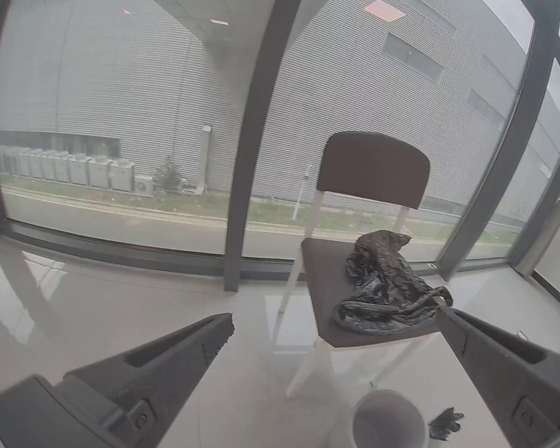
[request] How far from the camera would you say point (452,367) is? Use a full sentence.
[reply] The photo places point (452,367) at a depth of 66.9 centimetres.
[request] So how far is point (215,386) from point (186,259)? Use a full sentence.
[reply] The distance from point (215,386) to point (186,259) is 53.0 centimetres.
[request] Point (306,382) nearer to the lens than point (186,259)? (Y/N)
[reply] Y.
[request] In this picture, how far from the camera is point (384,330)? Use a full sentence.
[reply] Seen from the camera, point (384,330) lies at a depth of 39.3 centimetres.
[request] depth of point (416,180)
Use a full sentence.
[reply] Along the camera's viewing axis, point (416,180) is 60.5 centimetres out.
